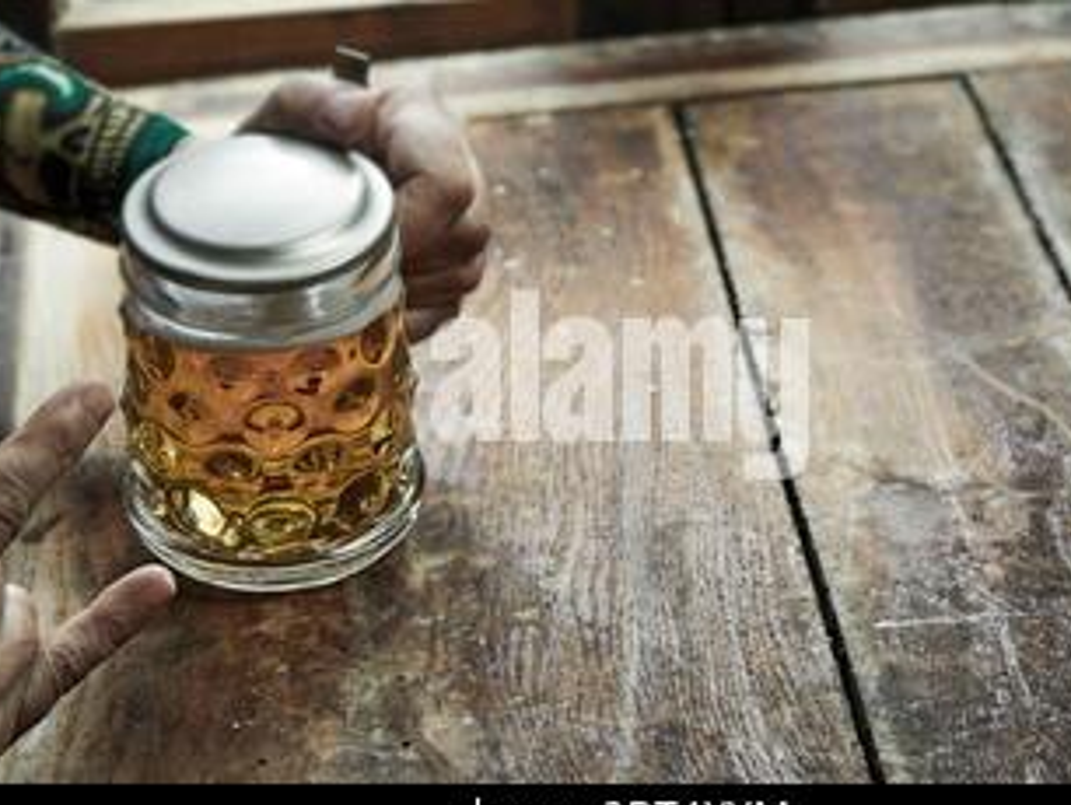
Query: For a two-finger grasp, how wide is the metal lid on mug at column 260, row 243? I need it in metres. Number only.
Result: 0.087
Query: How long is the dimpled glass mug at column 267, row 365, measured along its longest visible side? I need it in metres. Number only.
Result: 0.150
